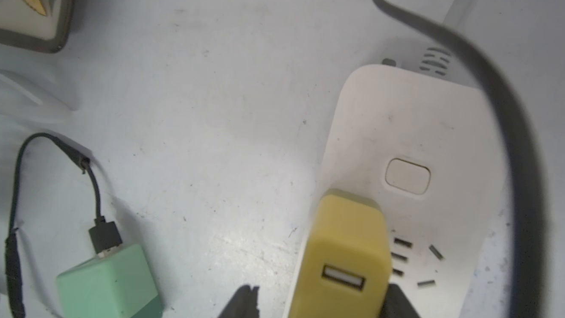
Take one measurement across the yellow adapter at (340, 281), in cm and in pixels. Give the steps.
Real size ≈ 2.6 cm
Edge pixels: (299, 270), (385, 293)
Size in the image = √((385 − 299)² + (293 − 270)²) = 89 px
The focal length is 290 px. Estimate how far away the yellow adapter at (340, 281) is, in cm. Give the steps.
Depth = focal length × real size / size in the image = 290 × 2.6 / 89 = 8.5 cm
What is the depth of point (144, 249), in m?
0.174
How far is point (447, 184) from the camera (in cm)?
12.1
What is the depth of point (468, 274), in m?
0.121
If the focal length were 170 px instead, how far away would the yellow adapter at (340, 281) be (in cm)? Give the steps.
Depth = focal length × real size / size in the image = 170 × 2.6 / 89 = 5.0 cm
